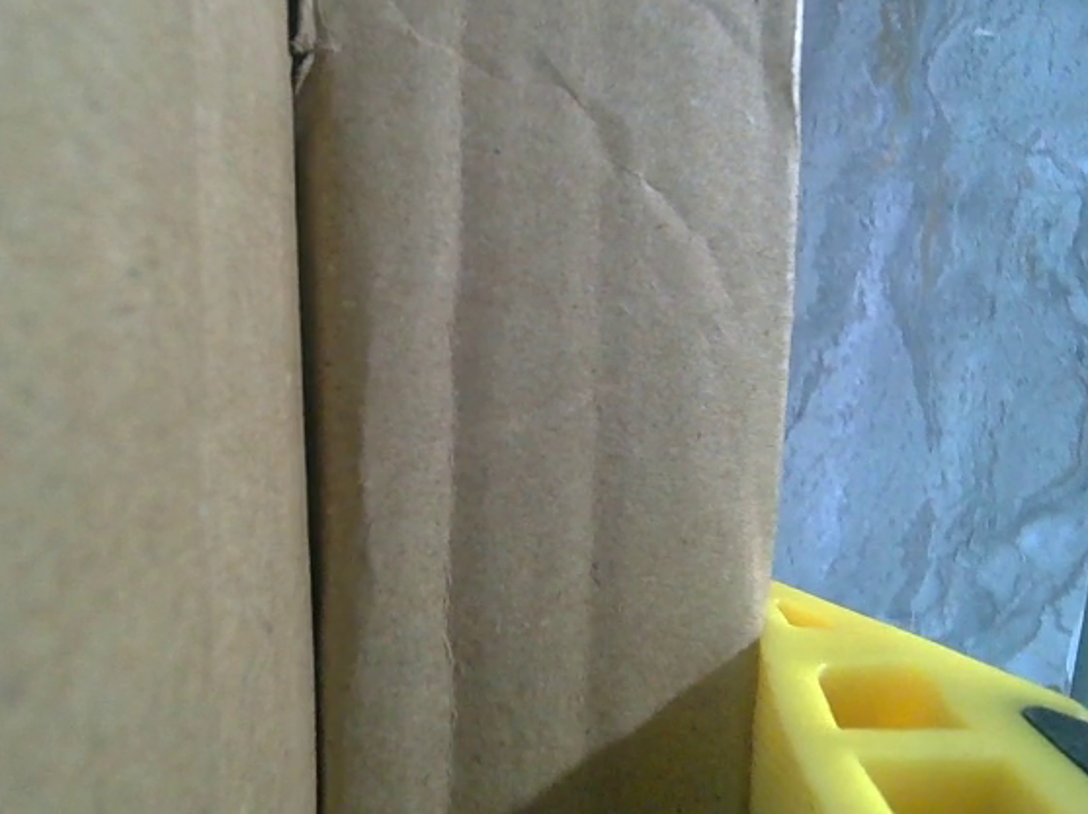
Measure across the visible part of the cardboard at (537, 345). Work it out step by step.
Physical size ≈ 4.2 cm
Endpoints: (305, 345), (786, 345)
Size in pixels = 786 - 305 = 481 px
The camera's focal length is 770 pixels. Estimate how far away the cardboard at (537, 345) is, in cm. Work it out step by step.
Depth = focal length · physical size / size in pixels = 770 · 4.2 / 481 = 6.7 cm
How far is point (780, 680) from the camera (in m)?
0.068
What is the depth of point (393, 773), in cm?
6.6
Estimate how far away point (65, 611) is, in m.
0.042
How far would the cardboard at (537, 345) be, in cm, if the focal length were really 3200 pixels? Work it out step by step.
Depth = focal length · physical size / size in pixels = 3200 · 4.2 / 481 = 27.9 cm
